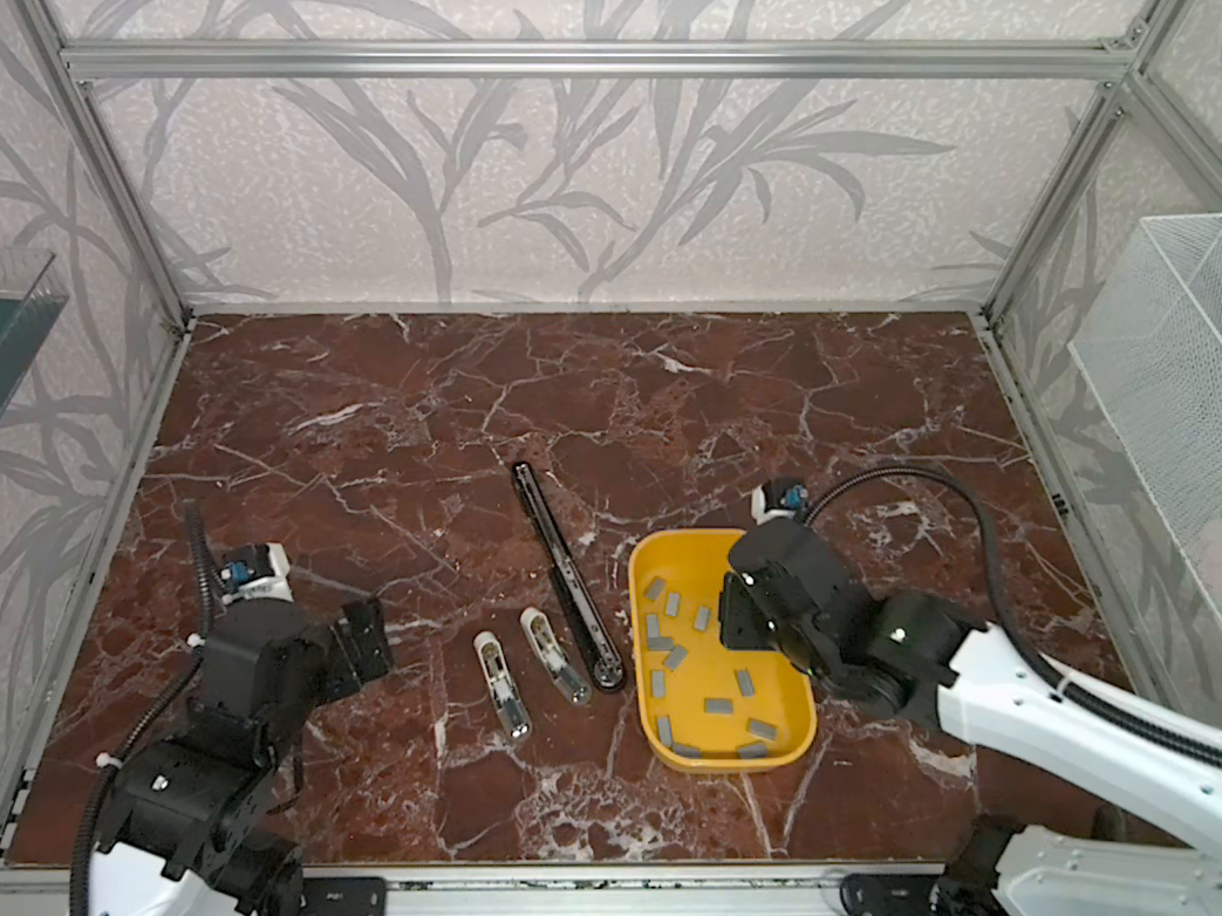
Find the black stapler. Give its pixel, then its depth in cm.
(580, 610), 91.7 cm
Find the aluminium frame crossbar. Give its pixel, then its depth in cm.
(1018, 59), 97.0 cm
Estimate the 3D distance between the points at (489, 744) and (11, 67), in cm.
85.8
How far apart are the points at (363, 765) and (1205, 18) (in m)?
1.152
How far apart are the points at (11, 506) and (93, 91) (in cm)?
47.5
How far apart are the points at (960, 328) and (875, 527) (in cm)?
38.3
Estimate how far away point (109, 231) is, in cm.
110.7
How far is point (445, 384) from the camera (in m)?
1.156
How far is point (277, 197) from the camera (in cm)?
113.1
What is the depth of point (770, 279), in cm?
125.2
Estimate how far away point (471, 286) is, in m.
1.252
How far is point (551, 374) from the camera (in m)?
1.167
